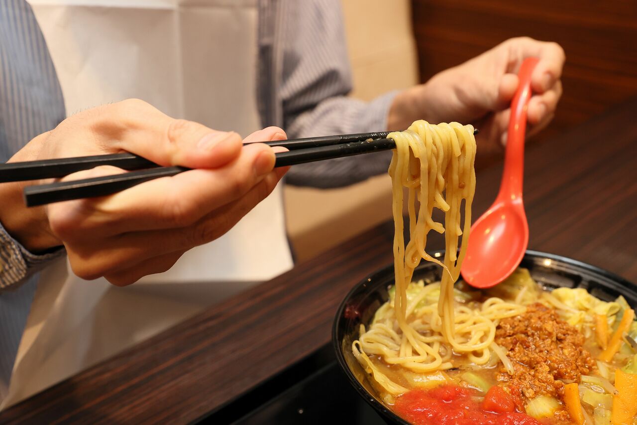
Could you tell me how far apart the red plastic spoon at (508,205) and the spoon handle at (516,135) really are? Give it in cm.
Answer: From the red plastic spoon at (508,205) to the spoon handle at (516,135) it is 5.5 centimeters.
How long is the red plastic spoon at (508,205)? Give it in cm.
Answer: In the real world, the longest dimension of the red plastic spoon at (508,205) is about 15.9 centimeters.
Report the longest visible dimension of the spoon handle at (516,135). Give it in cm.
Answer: The length of the spoon handle at (516,135) is about 10.0 centimeters.
